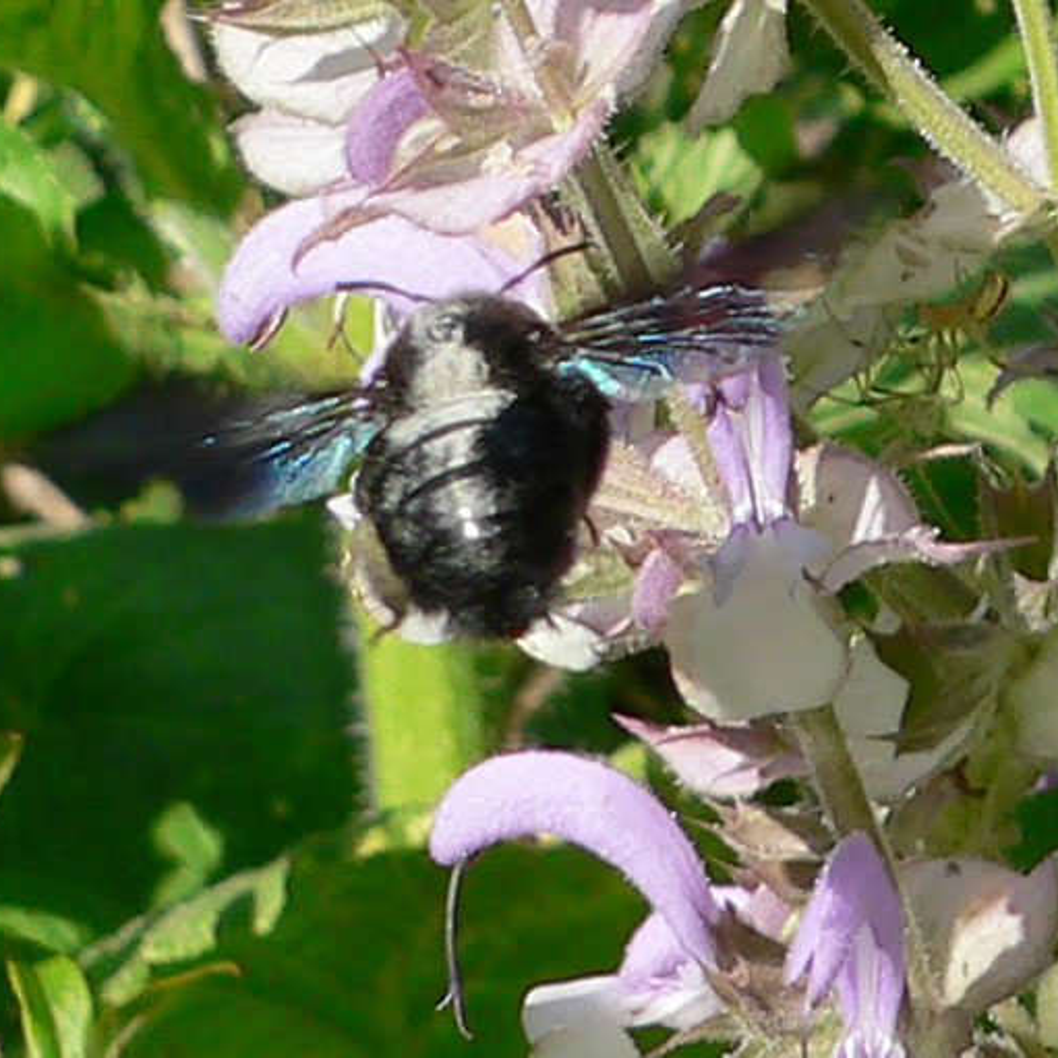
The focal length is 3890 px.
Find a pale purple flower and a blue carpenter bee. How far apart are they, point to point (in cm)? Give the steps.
Pale purple flower: at (787, 560), depth: about 23.8 cm
Blue carpenter bee: at (479, 437), depth: about 24.6 cm
Gap across the image: about 2.0 cm
Depth gap = 24.6 - 23.8 = 0.8 cm
Total distance = sqrt(gap across the image^2 + depth gap^2) = sqrt(2.0^2 + 0.8^2) = 2.2 cm
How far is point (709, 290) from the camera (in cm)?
23.4
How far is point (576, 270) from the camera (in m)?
0.251
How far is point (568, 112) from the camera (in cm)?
23.6
